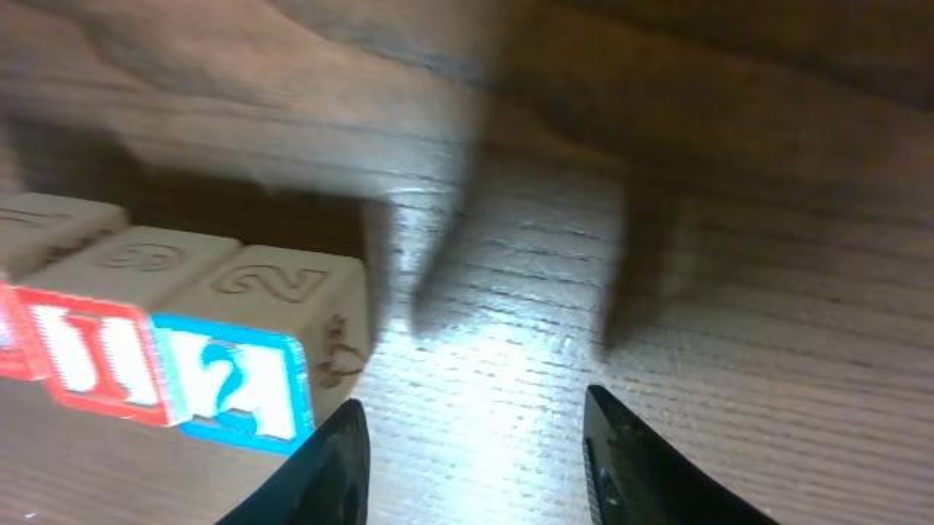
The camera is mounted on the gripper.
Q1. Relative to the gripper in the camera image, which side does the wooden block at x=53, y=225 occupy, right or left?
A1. Left

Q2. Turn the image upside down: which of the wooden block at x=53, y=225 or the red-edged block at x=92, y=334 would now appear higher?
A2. The red-edged block

